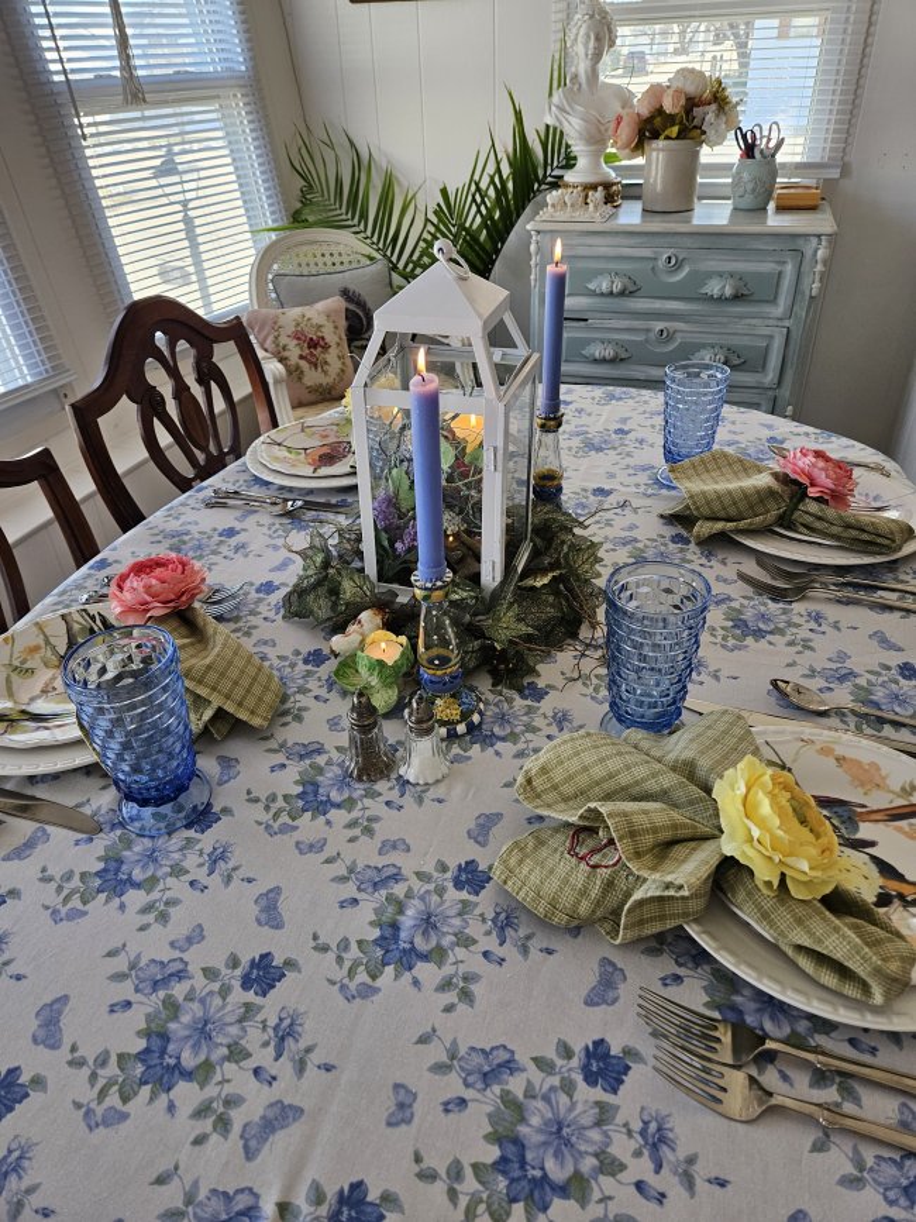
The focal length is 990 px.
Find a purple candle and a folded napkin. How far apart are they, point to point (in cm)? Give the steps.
Purple candle: pixel (427, 472), depth ≈ 90.8 cm
Folded napkin: pixel (770, 503), depth ≈ 125.5 cm
Gap across the image ≈ 42.4 cm
Depth gap = 125.5 - 90.8 = 34.7 cm
Straight-line distance = √(gap across the image² + depth gap²) = √(42.4² + 34.7²) = 54.8 cm
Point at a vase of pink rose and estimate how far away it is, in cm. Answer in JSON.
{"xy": [674, 134], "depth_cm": 226.0}
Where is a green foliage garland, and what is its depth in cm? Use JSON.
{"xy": [475, 616], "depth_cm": 107.3}
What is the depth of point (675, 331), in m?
2.40
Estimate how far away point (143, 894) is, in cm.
85.8
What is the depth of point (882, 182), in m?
2.48
